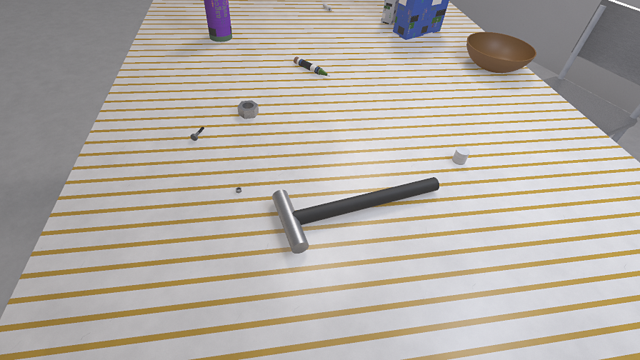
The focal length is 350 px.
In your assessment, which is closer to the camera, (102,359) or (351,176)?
(102,359)

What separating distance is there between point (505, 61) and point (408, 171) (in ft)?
1.59

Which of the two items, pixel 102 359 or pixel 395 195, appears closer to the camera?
pixel 102 359

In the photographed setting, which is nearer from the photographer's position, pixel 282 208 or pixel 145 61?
pixel 282 208

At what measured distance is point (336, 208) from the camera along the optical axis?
1.845 feet

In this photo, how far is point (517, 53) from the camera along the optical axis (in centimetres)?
101.1

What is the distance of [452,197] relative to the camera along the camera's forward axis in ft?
2.06

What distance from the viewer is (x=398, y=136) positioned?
2.444ft

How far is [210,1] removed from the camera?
935 mm

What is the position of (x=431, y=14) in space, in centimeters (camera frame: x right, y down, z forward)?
(34.5, -51.4, 109.5)

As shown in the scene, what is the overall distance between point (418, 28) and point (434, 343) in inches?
37.87

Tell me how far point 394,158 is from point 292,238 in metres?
0.29

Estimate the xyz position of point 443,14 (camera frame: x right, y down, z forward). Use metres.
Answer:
(0.398, -0.530, 1.129)

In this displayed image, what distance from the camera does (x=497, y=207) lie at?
61.7 centimetres

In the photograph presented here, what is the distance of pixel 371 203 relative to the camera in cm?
58.1

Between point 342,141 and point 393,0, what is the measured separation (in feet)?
2.21

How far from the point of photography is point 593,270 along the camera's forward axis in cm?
53.6
